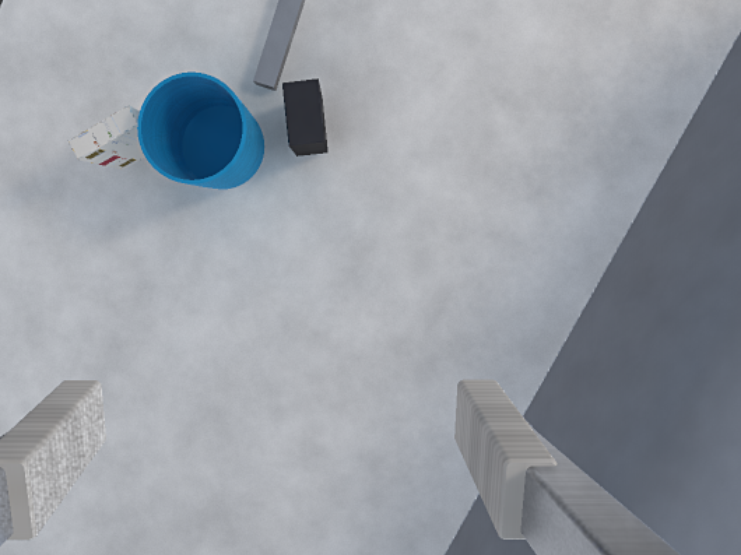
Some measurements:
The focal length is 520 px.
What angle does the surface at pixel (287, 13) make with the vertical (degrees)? 90°
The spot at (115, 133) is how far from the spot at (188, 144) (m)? 0.079 m
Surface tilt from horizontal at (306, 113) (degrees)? 0°
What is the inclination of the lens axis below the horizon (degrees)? 83°
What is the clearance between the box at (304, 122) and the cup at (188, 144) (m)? 0.025 m
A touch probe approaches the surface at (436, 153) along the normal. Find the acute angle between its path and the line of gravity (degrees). 0°
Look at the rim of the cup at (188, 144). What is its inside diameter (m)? 0.071 m
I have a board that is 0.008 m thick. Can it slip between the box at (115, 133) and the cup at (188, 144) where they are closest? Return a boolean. false
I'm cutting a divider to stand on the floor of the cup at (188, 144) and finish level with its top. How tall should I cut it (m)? 0.085 m
